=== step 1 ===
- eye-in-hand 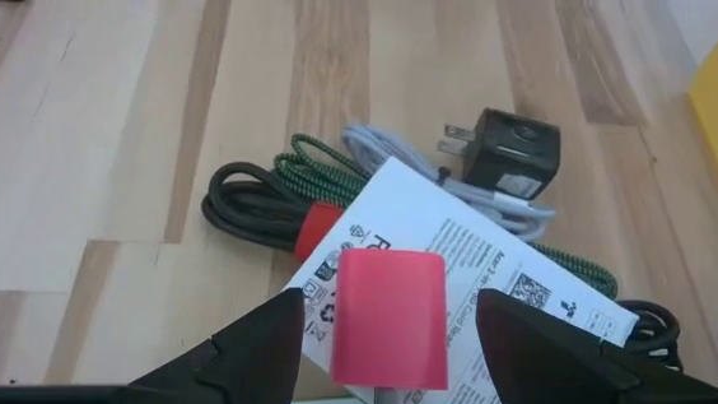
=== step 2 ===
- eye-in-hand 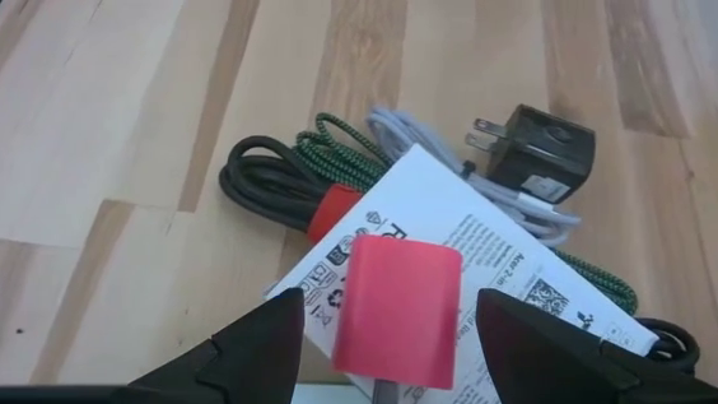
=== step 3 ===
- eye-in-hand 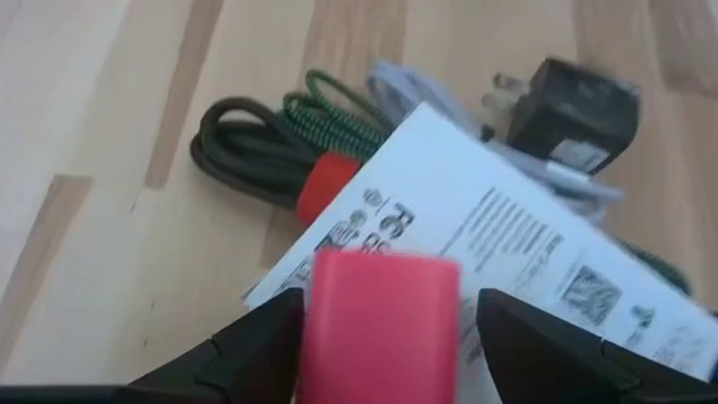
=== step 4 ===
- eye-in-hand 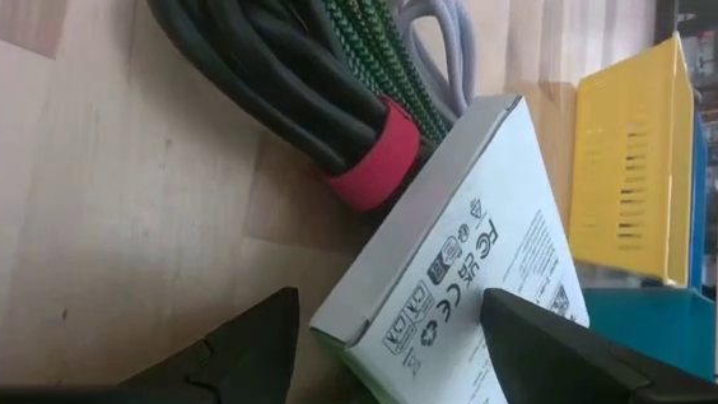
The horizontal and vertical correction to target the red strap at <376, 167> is 6 mm left and 37 mm up.
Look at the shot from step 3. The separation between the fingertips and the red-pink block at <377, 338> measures 22 mm.
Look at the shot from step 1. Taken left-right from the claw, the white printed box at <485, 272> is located 39 mm right.
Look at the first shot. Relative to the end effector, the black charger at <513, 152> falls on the right.
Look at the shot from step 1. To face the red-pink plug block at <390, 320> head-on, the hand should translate 1 mm left and 7 mm down.
